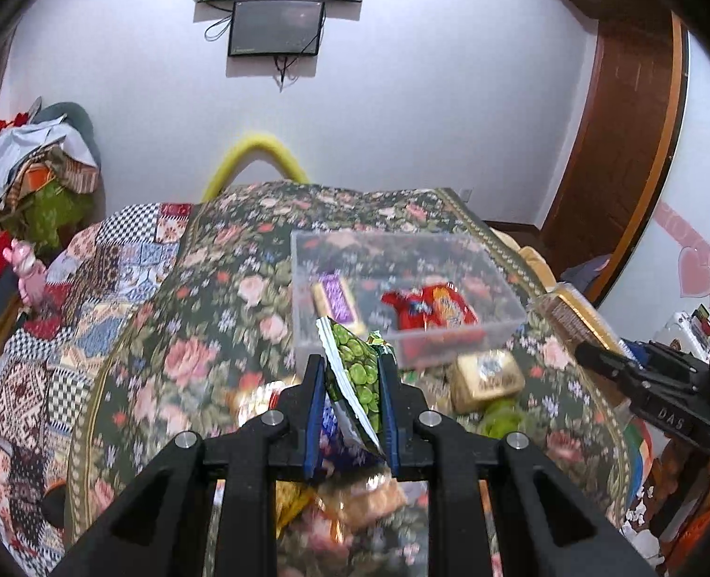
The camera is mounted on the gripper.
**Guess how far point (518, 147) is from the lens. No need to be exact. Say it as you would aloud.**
one hundred fifty-five centimetres

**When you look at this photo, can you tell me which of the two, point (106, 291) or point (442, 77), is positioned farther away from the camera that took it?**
point (442, 77)

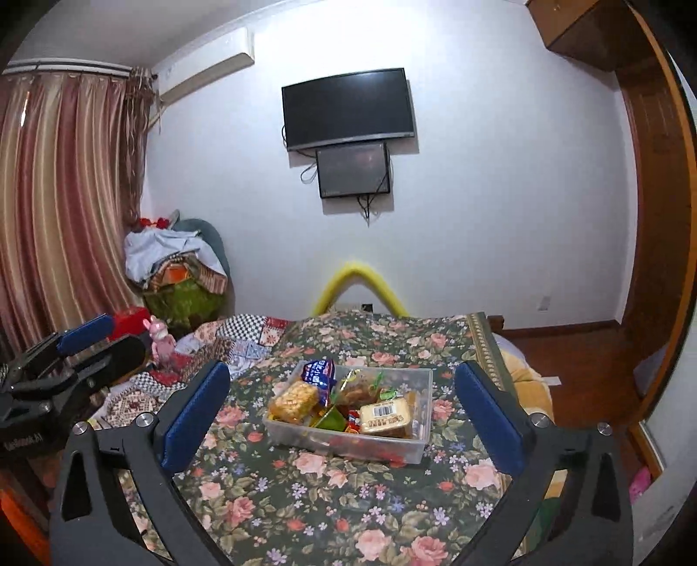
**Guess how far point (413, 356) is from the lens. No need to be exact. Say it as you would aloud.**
sixty-five centimetres

